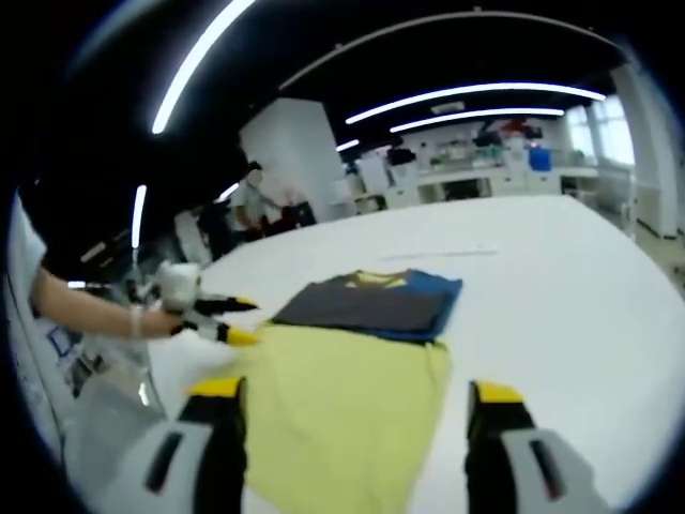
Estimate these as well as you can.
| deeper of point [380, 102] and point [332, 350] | point [380, 102] |
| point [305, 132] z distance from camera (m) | 2.81 |
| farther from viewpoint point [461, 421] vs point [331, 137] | point [331, 137] |
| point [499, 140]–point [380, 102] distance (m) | 3.15 |
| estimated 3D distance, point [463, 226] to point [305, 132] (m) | 3.15 |
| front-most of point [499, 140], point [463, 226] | point [463, 226] |
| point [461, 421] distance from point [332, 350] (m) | 0.20 |
